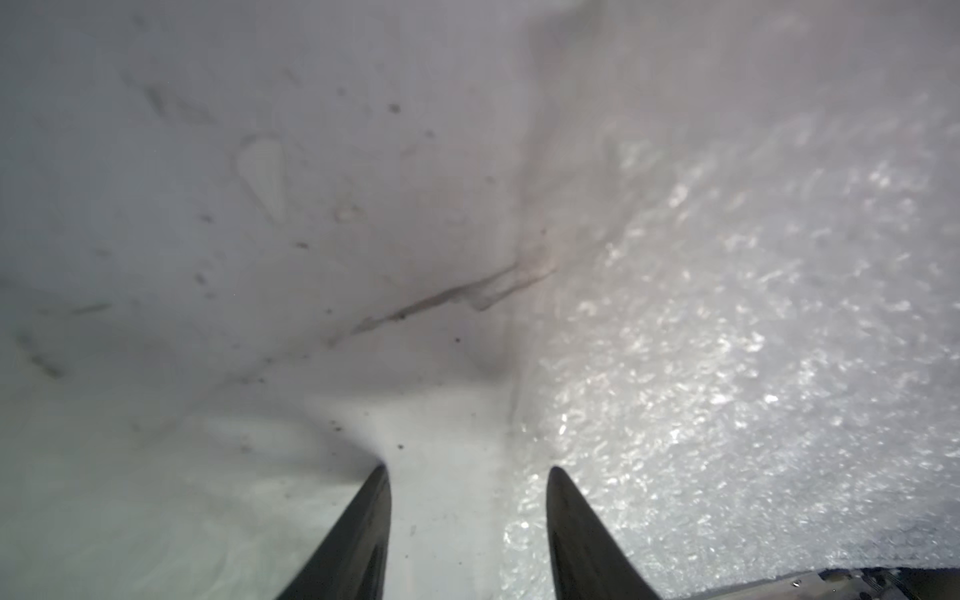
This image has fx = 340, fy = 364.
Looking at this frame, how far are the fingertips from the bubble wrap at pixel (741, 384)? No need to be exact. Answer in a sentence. The straight-line distance between the gripper tips and the bubble wrap at pixel (741, 384) is 8 cm.
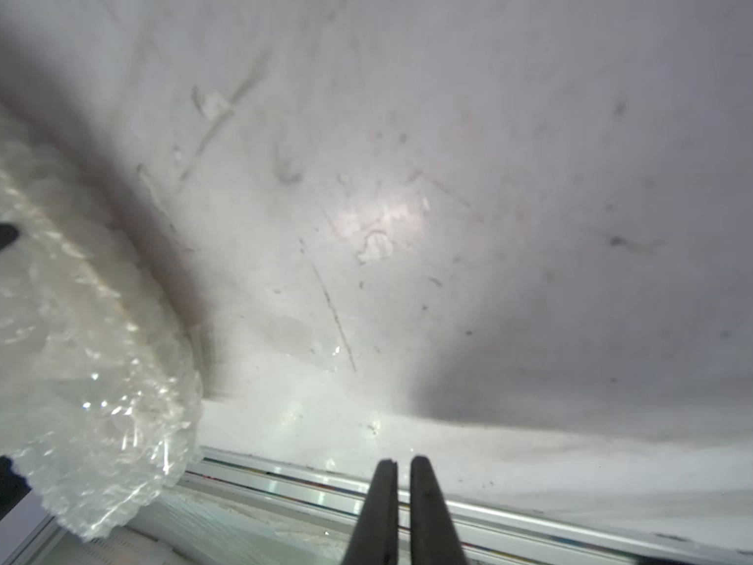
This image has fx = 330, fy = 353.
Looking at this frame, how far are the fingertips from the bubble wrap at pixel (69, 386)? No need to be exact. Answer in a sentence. The straight-line distance between the gripper tips and the bubble wrap at pixel (69, 386) is 11 cm.
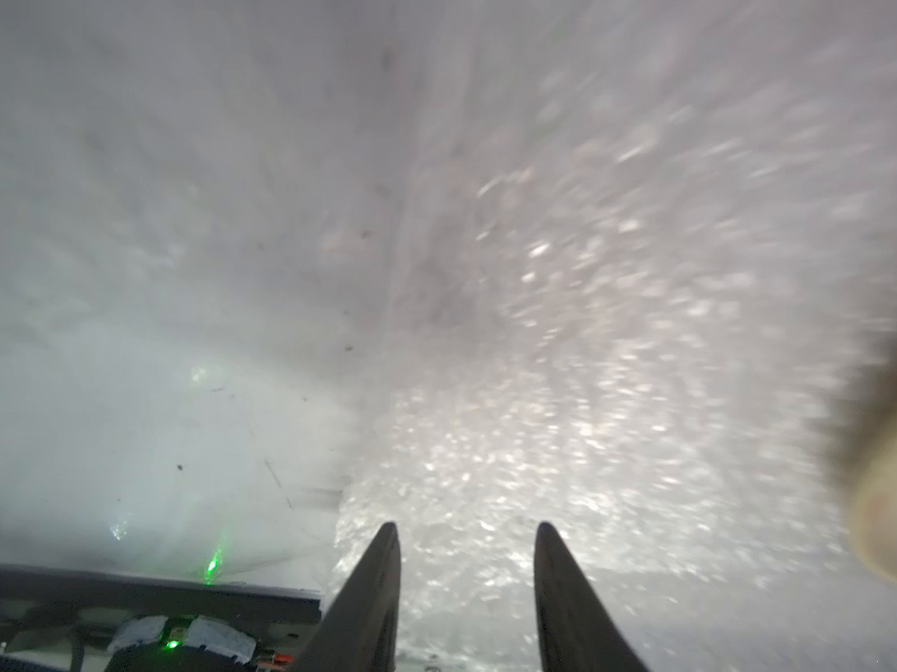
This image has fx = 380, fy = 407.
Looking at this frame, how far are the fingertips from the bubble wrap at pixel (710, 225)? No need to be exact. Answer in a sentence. The straight-line distance between the gripper tips and the bubble wrap at pixel (710, 225) is 9 cm.
